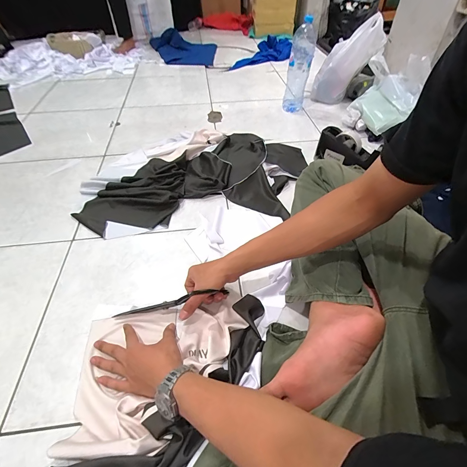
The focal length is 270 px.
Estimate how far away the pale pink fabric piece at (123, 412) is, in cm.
45.7
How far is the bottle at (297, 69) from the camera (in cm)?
109.7
